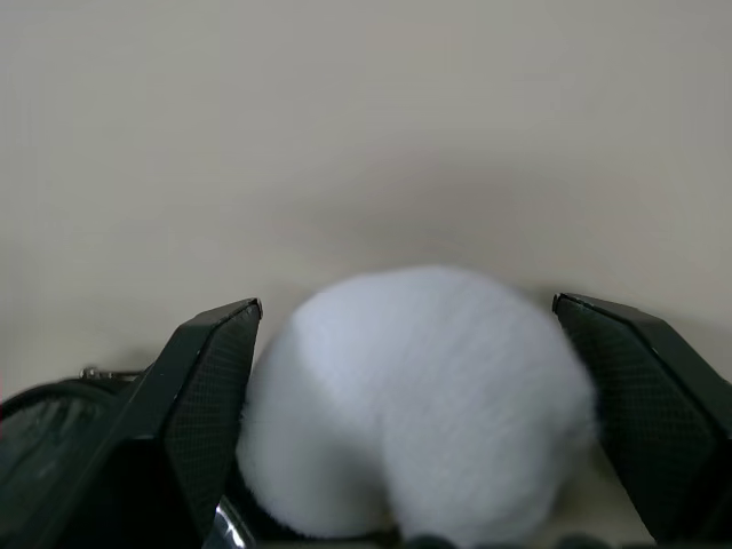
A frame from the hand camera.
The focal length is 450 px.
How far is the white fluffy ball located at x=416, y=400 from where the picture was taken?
around 2.7 in
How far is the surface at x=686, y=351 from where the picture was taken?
around 2.7 in
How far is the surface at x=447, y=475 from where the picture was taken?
around 2.5 in
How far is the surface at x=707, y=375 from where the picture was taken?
around 2.6 in
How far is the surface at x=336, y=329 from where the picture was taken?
around 3.1 in
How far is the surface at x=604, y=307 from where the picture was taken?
around 3.2 in
